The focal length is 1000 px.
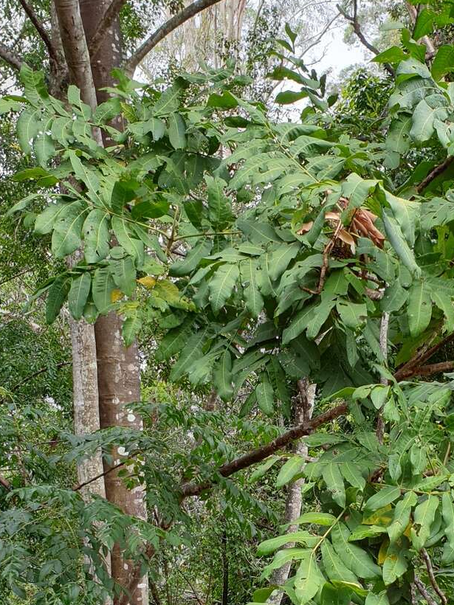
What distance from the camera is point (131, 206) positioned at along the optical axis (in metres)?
2.37

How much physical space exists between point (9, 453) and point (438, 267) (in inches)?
90.5

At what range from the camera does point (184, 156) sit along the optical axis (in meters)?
2.46

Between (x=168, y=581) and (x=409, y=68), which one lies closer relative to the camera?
(x=409, y=68)

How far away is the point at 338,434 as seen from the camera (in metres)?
1.98

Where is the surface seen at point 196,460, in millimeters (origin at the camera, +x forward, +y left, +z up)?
(3627, 111, -578)

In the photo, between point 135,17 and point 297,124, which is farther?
point 135,17

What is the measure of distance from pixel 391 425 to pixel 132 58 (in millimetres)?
2751

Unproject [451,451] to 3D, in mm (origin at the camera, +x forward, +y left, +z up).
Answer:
(1832, -421, -279)

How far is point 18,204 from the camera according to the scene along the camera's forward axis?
2390 millimetres

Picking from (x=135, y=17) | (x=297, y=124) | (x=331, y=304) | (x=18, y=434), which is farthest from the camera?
(x=135, y=17)

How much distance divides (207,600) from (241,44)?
6973mm

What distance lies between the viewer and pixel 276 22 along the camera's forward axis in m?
12.6

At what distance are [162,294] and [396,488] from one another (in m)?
0.93

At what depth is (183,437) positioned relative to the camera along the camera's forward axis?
202 inches

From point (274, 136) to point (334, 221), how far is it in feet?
1.08

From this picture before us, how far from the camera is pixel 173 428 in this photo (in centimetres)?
463

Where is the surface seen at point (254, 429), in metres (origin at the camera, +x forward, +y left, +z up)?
(3.83, -0.11, -0.49)

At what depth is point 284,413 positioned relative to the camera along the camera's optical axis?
2.33m

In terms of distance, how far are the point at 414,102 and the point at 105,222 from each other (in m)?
0.71

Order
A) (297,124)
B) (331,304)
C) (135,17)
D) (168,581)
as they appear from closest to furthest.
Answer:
(331,304), (297,124), (168,581), (135,17)

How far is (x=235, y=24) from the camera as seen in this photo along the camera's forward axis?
13.5 m

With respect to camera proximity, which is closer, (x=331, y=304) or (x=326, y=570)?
(x=326, y=570)
